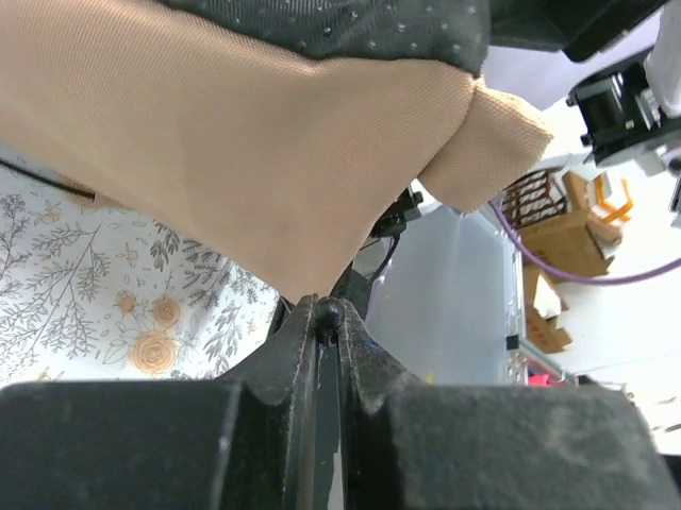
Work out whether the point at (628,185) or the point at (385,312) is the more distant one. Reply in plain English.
It's the point at (628,185).
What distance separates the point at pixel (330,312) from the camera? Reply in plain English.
Estimated at 12.8 cm.
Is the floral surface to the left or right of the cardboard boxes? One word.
Left
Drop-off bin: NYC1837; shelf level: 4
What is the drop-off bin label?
NYC1837
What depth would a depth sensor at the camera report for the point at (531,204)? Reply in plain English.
I'd say 251.5 cm.
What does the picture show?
A robot gripper's black jaws are close to a hanging piece of peach-beige fabric, with a floral-patterned surface on the left and cardboard boxes in the background on the right.
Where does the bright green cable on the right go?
The cable on the right is purple, not green.
